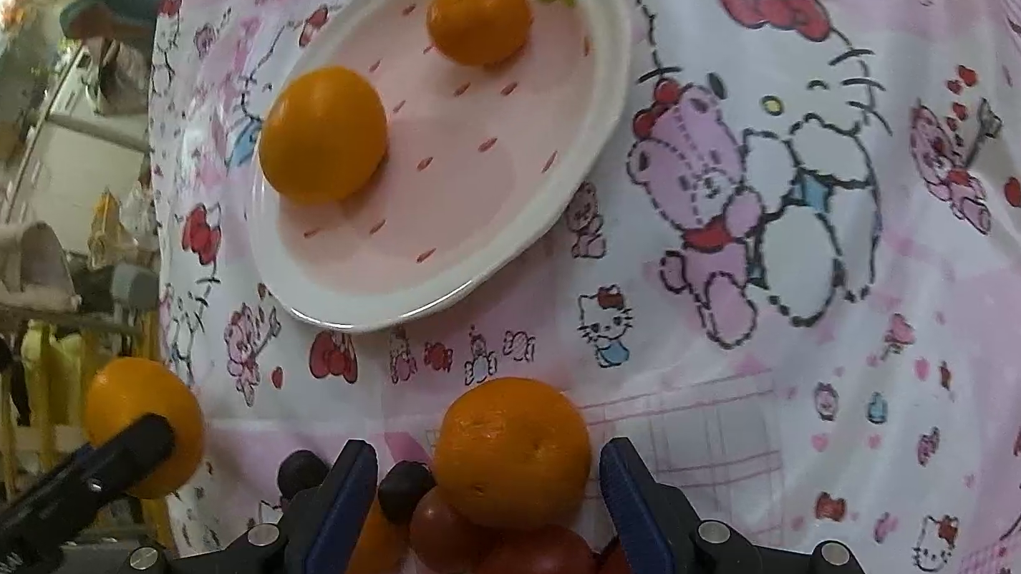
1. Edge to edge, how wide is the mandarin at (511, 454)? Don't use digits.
four centimetres
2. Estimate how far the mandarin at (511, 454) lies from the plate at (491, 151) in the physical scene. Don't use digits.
eleven centimetres
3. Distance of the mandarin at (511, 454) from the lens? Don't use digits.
eleven centimetres
